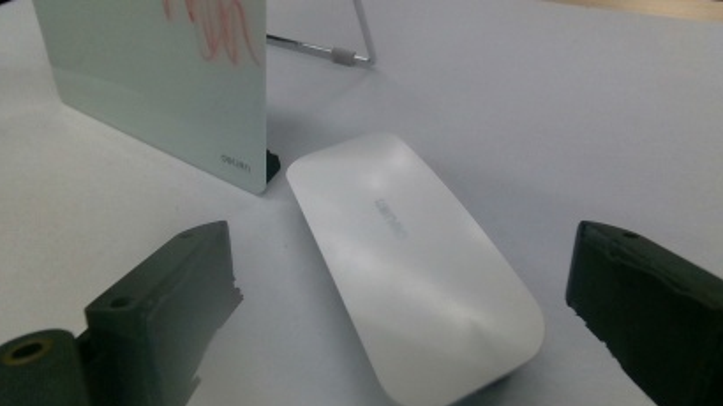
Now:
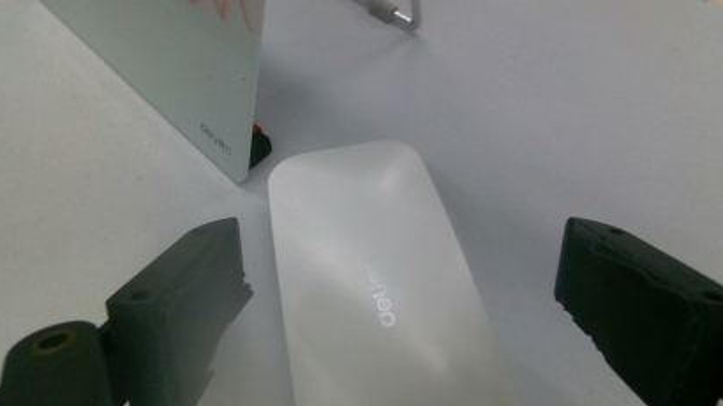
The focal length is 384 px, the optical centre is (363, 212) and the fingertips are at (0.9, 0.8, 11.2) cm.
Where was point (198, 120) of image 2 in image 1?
[218, 153]
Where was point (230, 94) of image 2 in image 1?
[245, 120]
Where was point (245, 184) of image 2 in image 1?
[265, 194]
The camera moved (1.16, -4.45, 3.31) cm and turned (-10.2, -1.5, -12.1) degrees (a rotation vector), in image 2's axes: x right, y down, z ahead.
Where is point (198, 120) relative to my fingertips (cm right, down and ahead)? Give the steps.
Match in image 1: (218, 153)
Lens distortion: small
Without the rotation = (218, 153) rotated by (10.2, 1.5, 12.1) degrees = (246, 52)
Parallax in y = 52 - 120 = -68 px
Pixels from centre = 52 - 212 = -160 px
Depth = (focal length * move down - pixels from centre * move ahead) / parallax = (384 * (-4.45) - (-160) * 3.31) / (-68) = (-1708.8 - (-529.6)) / (-68) = -1179.2 / (-68) = 17.3 cm
Right of the camera = (x - centre x) * depth / focal length = (198 - 363) * 17.3 / 384 = -7.4 cm
Down from the camera = (y - centre y) * depth / focal length = (120 - 212) * 17.3 / 384 = -4.1 cm
Offset = (right, down, depth) - fingertips = (-7.4, -4.1, 17.3) - (0.9, 0.8, 11.2) = (-8.3, -4.9, 6.1) cm
If I closed now, would that point be between the fingertips? no
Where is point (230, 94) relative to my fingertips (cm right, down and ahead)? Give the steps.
Match in image 1: (245, 120)
Lens distortion: small
Without the rotation = (245, 120) rotated by (10.2, 1.5, 12.1) degrees = (279, 21)
Parallax in y = 21 - 94 = -73 px
Pixels from centre = 21 - 212 = -191 px
Depth = (focal length * move down - pixels from centre * move ahead) / parallax = (384 * (-4.45) - (-191) * 3.31) / (-73) = (-1708.8 - (-632.21)) / (-73) = -1076.59 / (-73) = 14.7 cm
Right of the camera = (x - centre x) * depth / focal length = (230 - 363) * 14.7 / 384 = -5.1 cm
Down from the camera = (y - centre y) * depth / focal length = (94 - 212) * 14.7 / 384 = -4.5 cm
Offset = (right, down, depth) - fingertips = (-5.1, -4.5, 14.7) - (0.9, 0.8, 11.2) = (-6.0, -5.3, 3.5) cm
If I closed now, would that point be between the fingertips? no
